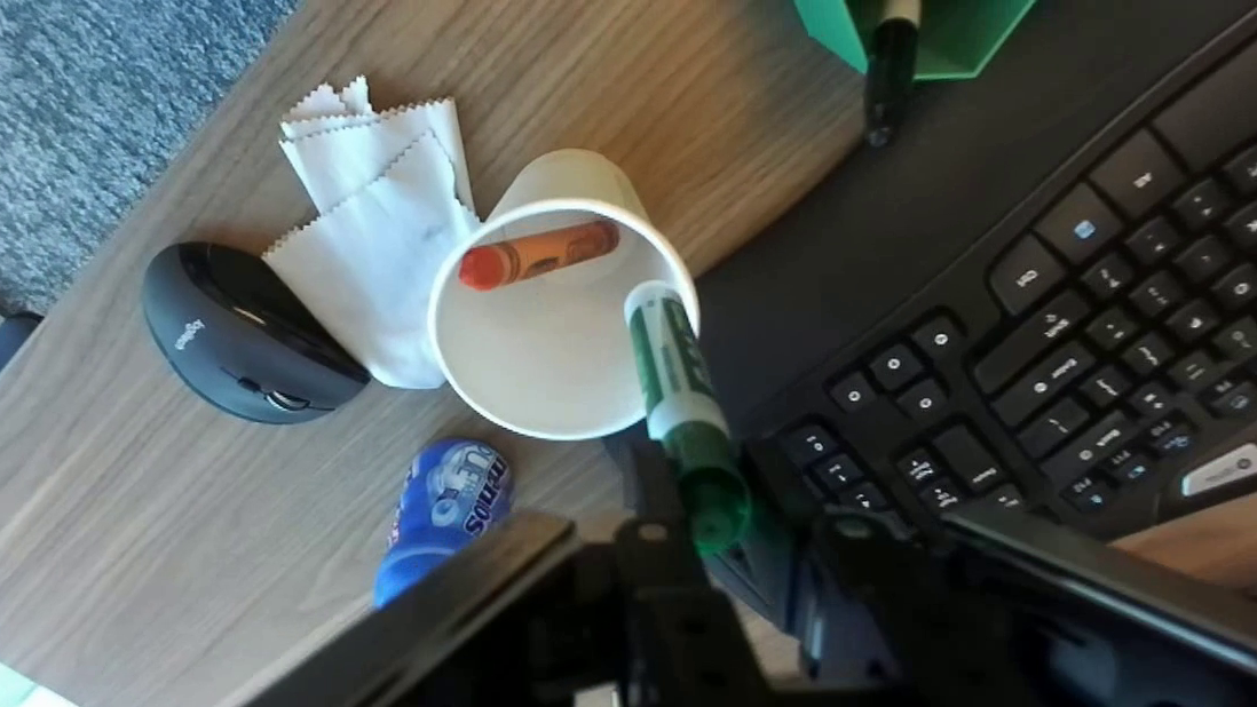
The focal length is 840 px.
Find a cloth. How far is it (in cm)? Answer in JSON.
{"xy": [378, 161], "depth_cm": 34.3}
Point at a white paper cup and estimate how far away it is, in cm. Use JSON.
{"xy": [531, 341], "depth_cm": 30.5}
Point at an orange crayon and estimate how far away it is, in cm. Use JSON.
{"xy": [505, 261], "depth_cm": 26.8}
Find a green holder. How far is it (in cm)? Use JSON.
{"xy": [948, 49], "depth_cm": 24.7}
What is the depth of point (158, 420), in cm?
43.2
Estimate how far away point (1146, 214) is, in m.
0.307
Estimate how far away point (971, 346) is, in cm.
34.1
